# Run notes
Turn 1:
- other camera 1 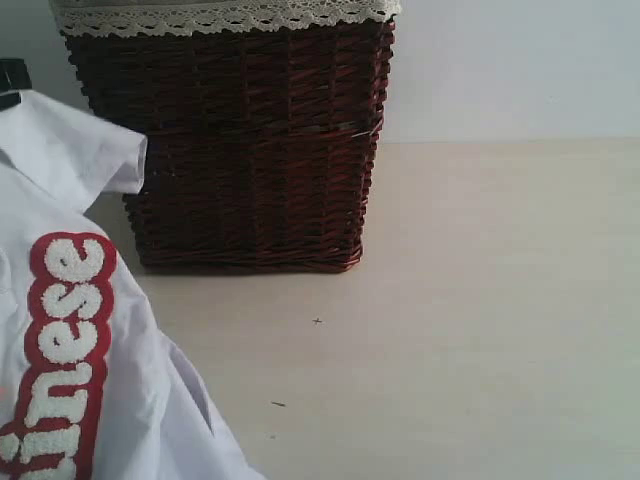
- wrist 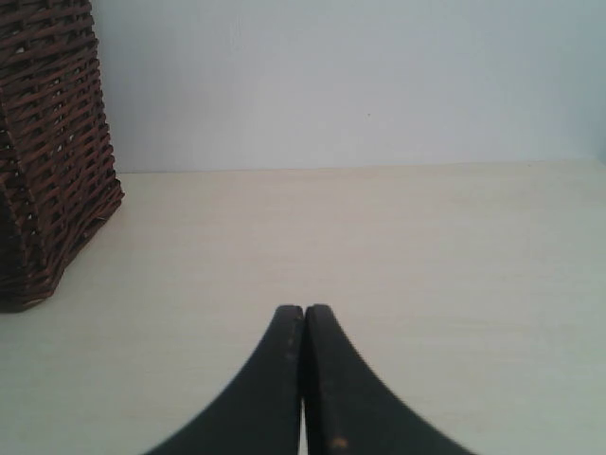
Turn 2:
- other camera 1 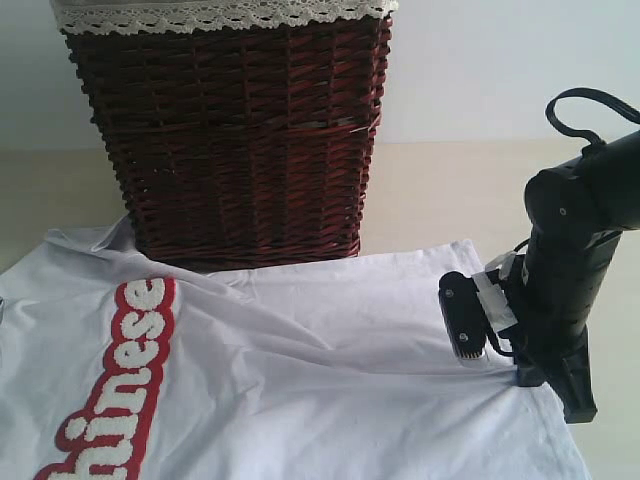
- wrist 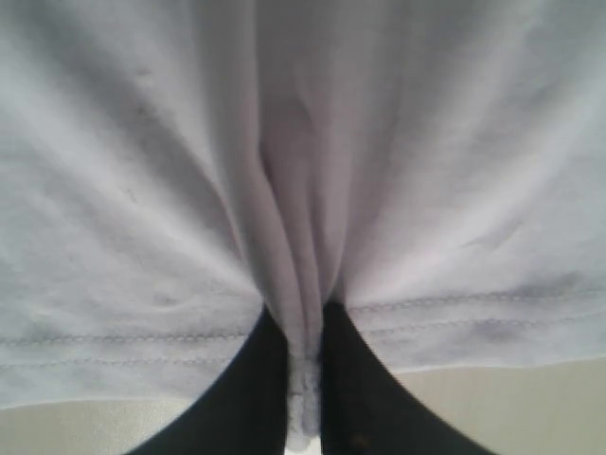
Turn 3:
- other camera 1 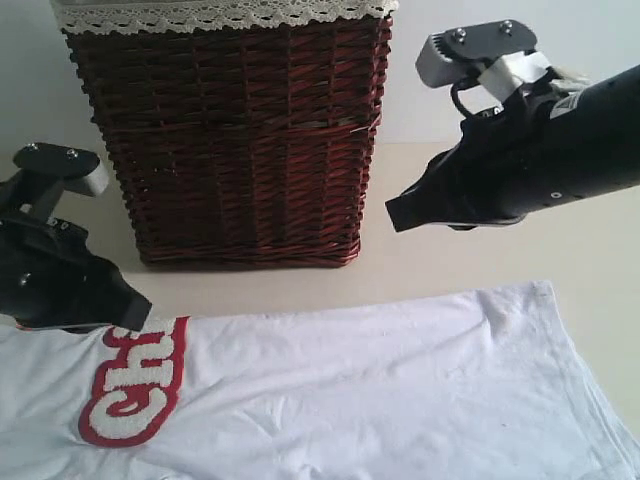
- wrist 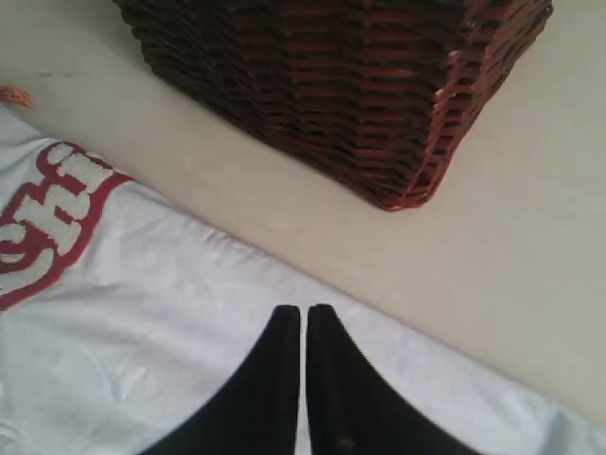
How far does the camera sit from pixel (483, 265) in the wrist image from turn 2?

11.4cm

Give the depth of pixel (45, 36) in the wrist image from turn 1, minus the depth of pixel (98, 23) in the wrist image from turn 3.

-6.8cm

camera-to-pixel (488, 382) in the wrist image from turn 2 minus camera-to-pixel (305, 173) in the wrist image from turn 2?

2.7cm

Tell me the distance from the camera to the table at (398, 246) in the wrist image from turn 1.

49.4cm

